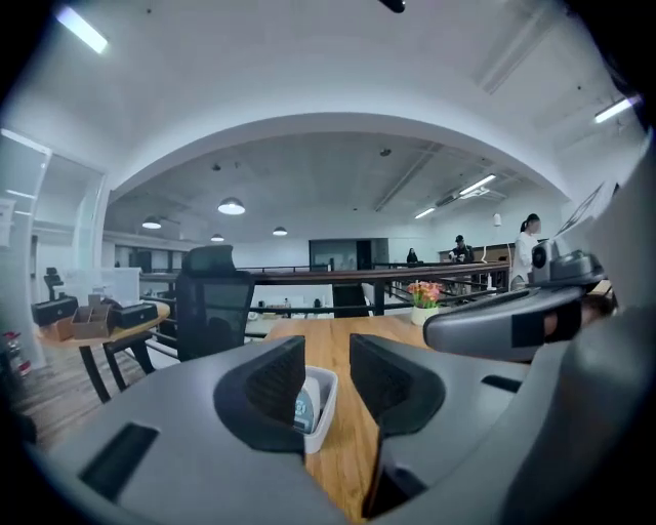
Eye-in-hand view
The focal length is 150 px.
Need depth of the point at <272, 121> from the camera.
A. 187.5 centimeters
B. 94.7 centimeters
B

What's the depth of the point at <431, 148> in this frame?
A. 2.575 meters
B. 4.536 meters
A

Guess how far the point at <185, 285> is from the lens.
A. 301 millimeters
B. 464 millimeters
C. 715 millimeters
C

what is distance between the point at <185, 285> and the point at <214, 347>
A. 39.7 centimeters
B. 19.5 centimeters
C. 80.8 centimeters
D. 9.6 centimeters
A

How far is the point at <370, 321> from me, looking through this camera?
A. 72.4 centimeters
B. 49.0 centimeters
A

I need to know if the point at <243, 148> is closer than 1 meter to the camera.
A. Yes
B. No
B

